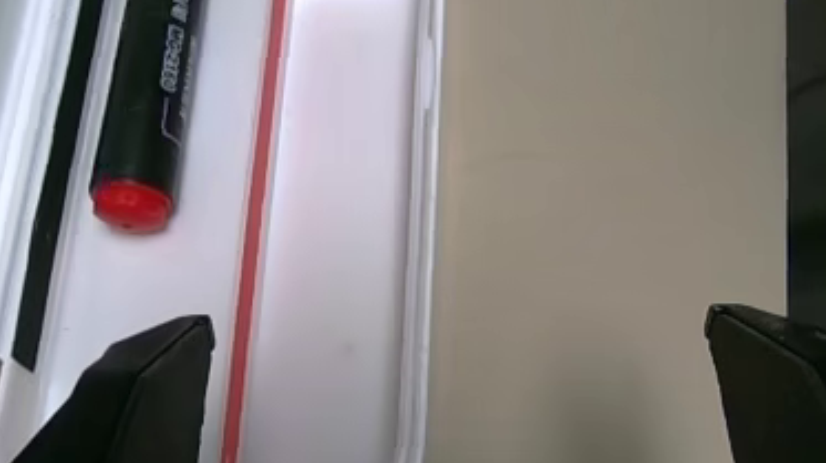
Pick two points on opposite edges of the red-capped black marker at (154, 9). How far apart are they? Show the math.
Real size ≈ 1.7 cm
Endpoints: (127, 5), (201, 17)
Apparent size = √((201 − 127)² + (17 − 5)²) = 75 px
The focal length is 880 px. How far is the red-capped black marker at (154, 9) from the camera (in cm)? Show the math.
Distance = focal length × real size / apparent size = 880 × 1.7 / 75 = 19.9 cm
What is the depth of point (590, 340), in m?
0.180
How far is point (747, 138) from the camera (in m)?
0.192
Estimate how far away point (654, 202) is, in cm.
18.9
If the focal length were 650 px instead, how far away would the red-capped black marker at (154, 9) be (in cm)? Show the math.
Distance = focal length × real size / apparent size = 650 × 1.7 / 75 = 14.7 cm
